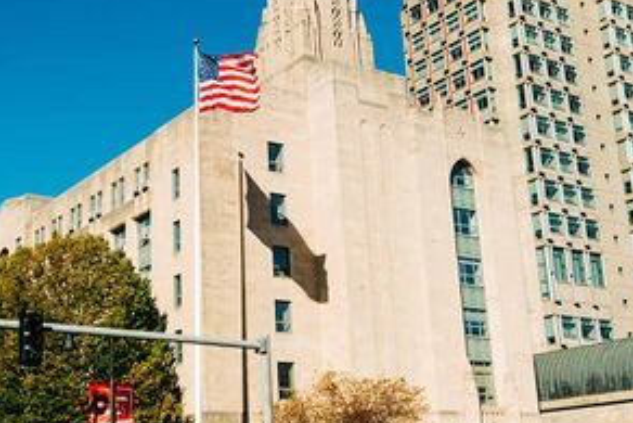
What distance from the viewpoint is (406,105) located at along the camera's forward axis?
2901 inches

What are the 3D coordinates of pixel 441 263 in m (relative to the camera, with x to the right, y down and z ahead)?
(8.95, 3.77, 71.28)

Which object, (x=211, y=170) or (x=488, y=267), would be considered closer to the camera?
(x=211, y=170)

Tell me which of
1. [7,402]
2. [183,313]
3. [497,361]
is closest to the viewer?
[7,402]

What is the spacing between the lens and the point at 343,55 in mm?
75753

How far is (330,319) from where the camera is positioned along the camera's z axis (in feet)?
213

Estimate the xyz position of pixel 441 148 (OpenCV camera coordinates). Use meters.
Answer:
(9.44, -4.81, 75.00)

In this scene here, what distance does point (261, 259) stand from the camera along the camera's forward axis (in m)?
63.4

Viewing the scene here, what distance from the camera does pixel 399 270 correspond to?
68765mm

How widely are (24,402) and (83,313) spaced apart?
6.57 m

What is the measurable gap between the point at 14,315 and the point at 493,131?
4298 centimetres

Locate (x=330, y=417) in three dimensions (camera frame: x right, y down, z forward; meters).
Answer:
(0.68, 10.63, 50.34)

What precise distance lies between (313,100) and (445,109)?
488 inches

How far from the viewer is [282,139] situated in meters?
67.5

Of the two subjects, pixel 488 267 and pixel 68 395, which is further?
pixel 488 267

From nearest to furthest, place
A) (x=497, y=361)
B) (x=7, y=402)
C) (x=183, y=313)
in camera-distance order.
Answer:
(x=7, y=402), (x=183, y=313), (x=497, y=361)

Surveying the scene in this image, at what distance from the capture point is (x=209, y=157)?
2460 inches

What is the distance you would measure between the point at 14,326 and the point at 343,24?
56.5 m

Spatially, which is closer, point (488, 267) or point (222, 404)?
point (222, 404)

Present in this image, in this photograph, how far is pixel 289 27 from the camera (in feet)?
247

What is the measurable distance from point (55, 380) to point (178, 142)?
19583mm

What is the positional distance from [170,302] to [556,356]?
3153 cm

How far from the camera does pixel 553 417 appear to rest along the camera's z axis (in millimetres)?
73553
